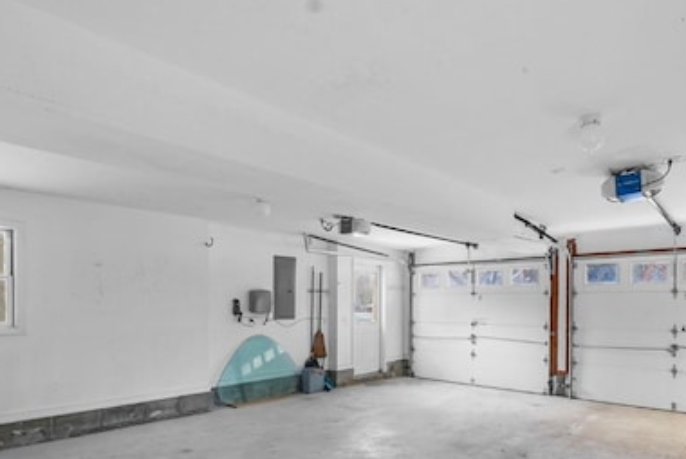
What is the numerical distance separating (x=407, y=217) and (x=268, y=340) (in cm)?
320

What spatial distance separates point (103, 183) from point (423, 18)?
3.55m

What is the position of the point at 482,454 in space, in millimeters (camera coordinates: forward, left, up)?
(3851, -1290, -2070)

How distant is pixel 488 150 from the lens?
328cm

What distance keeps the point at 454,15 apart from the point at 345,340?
6.36 metres

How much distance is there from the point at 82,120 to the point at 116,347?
12.3ft

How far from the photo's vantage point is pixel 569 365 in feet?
20.2

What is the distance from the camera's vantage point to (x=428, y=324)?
8197mm

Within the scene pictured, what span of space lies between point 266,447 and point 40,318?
100 inches

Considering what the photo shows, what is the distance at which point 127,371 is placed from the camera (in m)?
5.43

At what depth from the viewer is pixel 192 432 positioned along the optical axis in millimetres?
4959

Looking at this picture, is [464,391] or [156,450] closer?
[156,450]

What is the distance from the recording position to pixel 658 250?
220 inches

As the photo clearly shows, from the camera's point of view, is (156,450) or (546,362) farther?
(546,362)

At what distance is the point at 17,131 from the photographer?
2.58 m

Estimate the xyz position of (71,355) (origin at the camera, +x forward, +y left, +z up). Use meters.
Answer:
(5.12, 2.68, -1.32)

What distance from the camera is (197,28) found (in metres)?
2.11

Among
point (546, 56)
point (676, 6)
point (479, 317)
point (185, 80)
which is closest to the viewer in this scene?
point (676, 6)

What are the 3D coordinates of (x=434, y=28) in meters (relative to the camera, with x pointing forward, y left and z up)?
(1.92, -0.39, 0.79)

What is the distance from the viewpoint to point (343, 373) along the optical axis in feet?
24.6

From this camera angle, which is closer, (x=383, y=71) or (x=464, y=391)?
(x=383, y=71)

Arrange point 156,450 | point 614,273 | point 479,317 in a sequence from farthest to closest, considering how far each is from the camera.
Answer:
point 479,317
point 614,273
point 156,450

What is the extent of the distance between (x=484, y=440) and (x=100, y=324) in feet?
13.8
